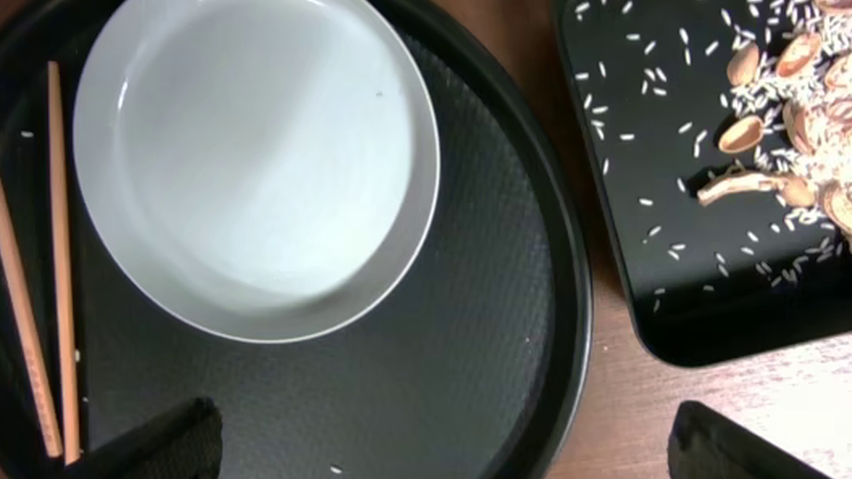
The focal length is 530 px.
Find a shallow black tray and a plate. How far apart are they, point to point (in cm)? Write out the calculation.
Shallow black tray: pixel (710, 326), depth ≈ 25.6 cm
Plate: pixel (258, 144), depth ≈ 27.2 cm
Offset in the image plane ≈ 24.5 cm
Depth offset = 27.2 - 25.6 = 1.6 cm
Straight-line distance = sqrt(offset in the image plane^2 + depth offset^2) = sqrt(24.5^2 + 1.6^2) = 24.6 cm
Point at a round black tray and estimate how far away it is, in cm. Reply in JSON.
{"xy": [423, 399], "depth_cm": 28.7}
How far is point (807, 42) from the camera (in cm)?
23.2
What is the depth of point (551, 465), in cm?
26.5
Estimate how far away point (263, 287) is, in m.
0.286
